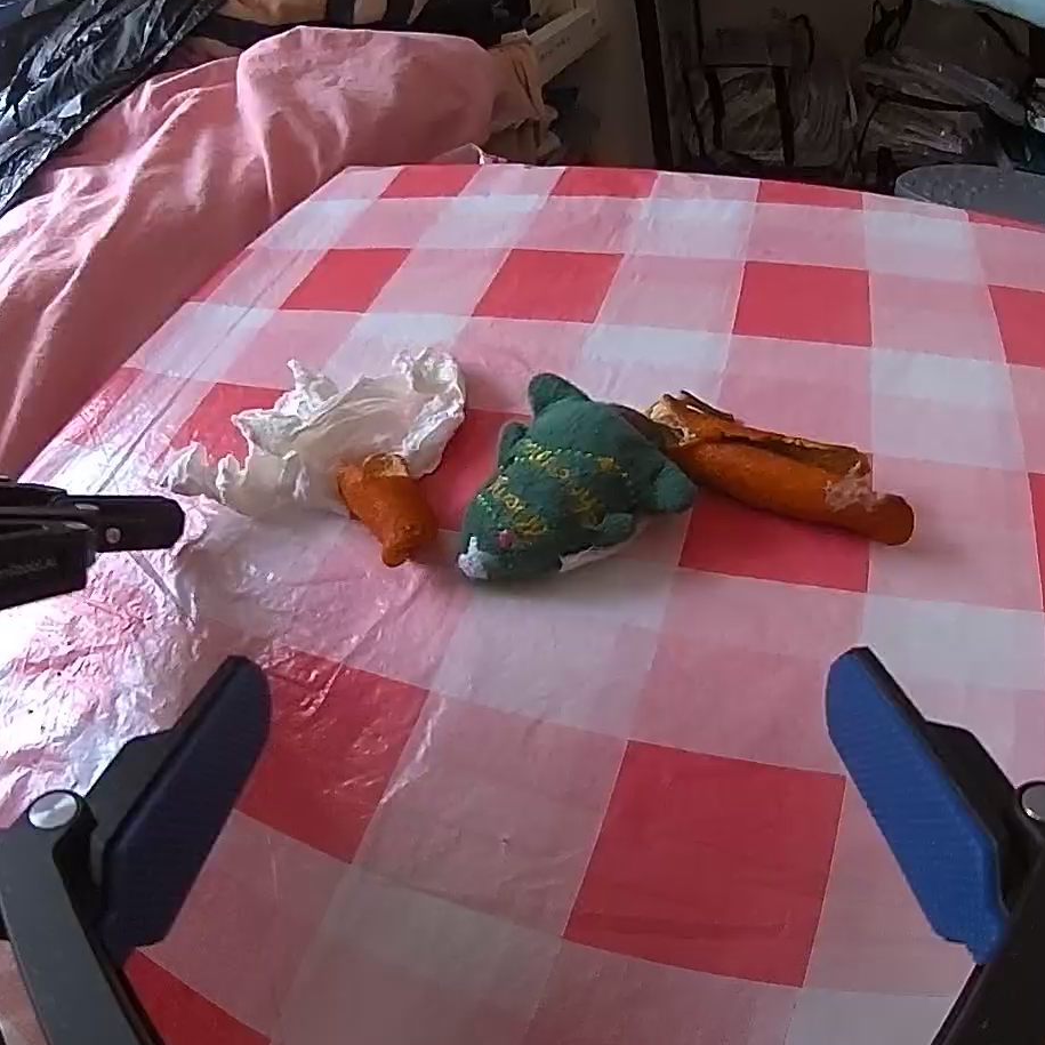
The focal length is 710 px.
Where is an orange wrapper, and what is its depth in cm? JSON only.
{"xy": [772, 472], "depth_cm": 19.5}
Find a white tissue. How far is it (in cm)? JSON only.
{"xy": [410, 410], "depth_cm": 25.4}
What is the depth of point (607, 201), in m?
0.35
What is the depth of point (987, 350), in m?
0.23
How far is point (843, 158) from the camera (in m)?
1.15
